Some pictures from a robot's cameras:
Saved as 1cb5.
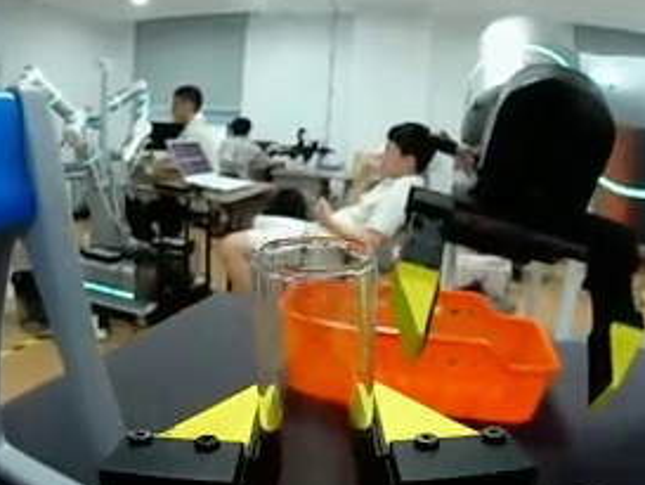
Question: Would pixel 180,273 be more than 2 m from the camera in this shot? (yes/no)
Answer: Yes.

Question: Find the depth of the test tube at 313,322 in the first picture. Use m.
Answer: Along the camera's viewing axis, the test tube at 313,322 in the first picture is 0.10 m out.

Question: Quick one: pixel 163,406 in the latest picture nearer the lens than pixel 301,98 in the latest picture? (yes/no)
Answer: Yes.

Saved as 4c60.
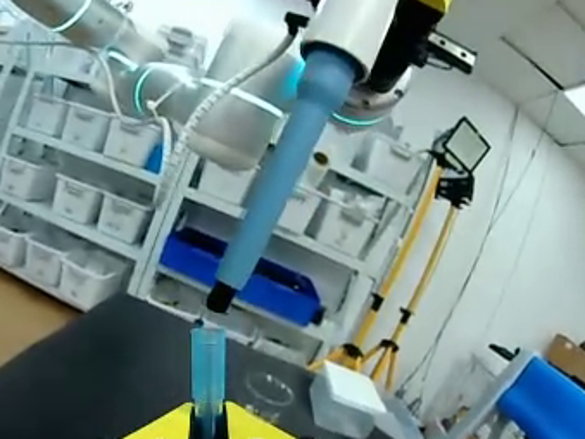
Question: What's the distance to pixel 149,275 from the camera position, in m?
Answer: Looking through the camera, pixel 149,275 is about 1.80 m away.

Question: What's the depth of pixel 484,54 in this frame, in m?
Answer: Pixel 484,54 is at a depth of 2.11 m.

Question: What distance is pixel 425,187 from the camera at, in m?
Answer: The estimated depth of pixel 425,187 from the camera is 1.83 m.

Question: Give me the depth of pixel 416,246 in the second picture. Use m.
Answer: The camera sees pixel 416,246 in the second picture at a depth of 2.40 m.

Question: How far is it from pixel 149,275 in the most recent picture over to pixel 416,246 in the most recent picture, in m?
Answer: Measured point to point, pixel 149,275 in the most recent picture and pixel 416,246 in the most recent picture are 1.72 m apart.

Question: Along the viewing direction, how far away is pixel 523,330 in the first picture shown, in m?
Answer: Pixel 523,330 in the first picture shown sits 0.54 m from the camera.

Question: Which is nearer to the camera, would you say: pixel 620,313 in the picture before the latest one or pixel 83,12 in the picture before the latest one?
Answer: For pixel 620,313 in the picture before the latest one versus pixel 83,12 in the picture before the latest one, closer to the camera is pixel 620,313 in the picture before the latest one.

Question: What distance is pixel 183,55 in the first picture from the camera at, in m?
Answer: From where the picture was taken, pixel 183,55 in the first picture is about 5.62 m away.

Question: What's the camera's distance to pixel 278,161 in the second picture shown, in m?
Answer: The estimated depth of pixel 278,161 in the second picture shown from the camera is 0.11 m.

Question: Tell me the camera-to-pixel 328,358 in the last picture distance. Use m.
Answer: Seen from the camera, pixel 328,358 in the last picture lies at a depth of 1.75 m.

